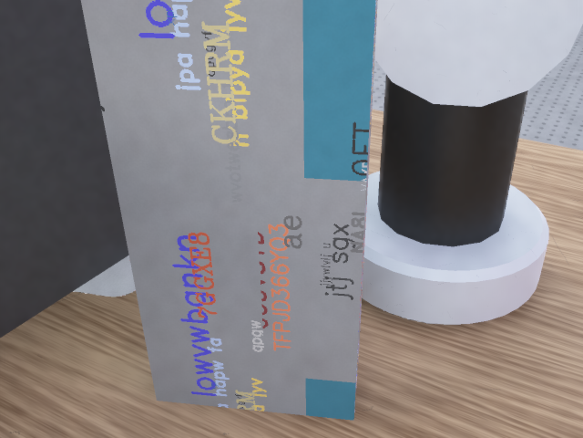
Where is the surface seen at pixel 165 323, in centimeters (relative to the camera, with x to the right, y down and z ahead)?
(-5.2, 4.3, 26.8)

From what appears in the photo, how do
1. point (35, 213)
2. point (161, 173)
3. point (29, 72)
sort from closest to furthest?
point (161, 173) < point (29, 72) < point (35, 213)

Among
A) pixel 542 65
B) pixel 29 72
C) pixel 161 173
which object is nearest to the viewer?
pixel 161 173

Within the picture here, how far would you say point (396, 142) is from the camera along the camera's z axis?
321mm

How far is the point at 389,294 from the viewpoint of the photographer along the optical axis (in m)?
0.332

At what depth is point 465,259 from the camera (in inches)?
12.74

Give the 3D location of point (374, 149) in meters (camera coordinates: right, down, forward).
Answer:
(0.064, -0.053, 0.501)

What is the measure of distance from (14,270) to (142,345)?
7.4cm

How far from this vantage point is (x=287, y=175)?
22.2 cm

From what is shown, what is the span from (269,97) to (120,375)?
0.169m

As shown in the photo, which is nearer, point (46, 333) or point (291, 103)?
point (291, 103)

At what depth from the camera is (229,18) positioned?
0.196 metres

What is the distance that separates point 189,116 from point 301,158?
40 millimetres

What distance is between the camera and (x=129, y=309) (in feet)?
1.147

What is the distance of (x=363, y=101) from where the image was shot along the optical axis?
20.4 cm

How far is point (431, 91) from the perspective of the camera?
27.6 cm

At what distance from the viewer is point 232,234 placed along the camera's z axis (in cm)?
23.9

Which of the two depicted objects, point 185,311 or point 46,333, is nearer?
point 185,311

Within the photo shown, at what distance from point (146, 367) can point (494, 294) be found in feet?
0.569

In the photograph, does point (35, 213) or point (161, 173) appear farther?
point (35, 213)

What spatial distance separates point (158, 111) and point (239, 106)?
0.028 meters

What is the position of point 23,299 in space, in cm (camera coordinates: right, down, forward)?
(-13.8, 4.2, 33.7)

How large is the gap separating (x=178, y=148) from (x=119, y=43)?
0.039 metres
